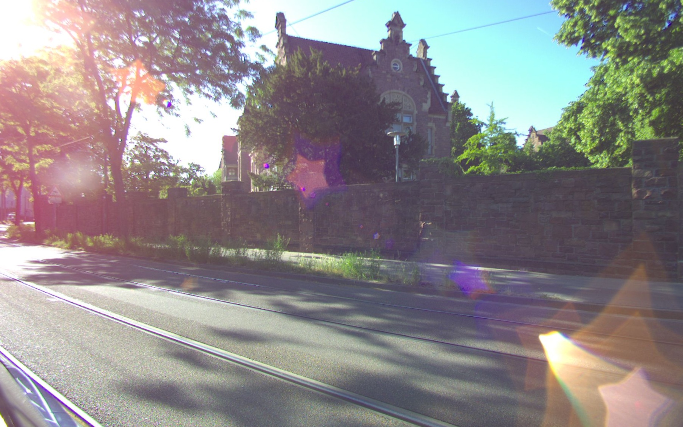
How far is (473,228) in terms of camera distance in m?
9.83

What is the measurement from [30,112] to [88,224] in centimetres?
889

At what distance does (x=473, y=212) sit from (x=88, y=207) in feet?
89.2

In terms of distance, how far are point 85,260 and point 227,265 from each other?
690 centimetres

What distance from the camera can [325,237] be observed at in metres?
13.0

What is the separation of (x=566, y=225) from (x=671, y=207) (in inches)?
72.2

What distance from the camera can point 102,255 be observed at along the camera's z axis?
50.9 feet

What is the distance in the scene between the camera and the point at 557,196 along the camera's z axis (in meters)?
8.65

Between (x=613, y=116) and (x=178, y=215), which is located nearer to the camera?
(x=613, y=116)

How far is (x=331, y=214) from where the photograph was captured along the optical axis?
1280 centimetres

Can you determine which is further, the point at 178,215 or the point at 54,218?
the point at 54,218

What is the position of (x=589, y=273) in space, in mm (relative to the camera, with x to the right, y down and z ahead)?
(5365, 1261, 8209)

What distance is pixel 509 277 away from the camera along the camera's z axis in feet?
26.8

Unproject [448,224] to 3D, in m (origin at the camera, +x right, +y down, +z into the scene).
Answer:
(2.91, 0.29, 10.25)

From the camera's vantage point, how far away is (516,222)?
9.20 meters

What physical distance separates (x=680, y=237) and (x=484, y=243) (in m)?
3.73

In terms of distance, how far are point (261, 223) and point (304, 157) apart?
256 inches

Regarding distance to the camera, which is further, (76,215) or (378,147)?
(76,215)

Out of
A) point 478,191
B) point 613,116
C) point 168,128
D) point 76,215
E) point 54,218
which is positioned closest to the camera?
point 478,191

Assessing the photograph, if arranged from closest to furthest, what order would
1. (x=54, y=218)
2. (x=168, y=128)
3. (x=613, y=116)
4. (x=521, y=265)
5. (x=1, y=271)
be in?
(x=521, y=265) < (x=1, y=271) < (x=613, y=116) < (x=168, y=128) < (x=54, y=218)

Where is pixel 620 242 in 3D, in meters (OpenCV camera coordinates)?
(5.85, 0.58, 7.93)

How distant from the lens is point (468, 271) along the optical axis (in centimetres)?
893

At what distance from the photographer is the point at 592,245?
8238 millimetres
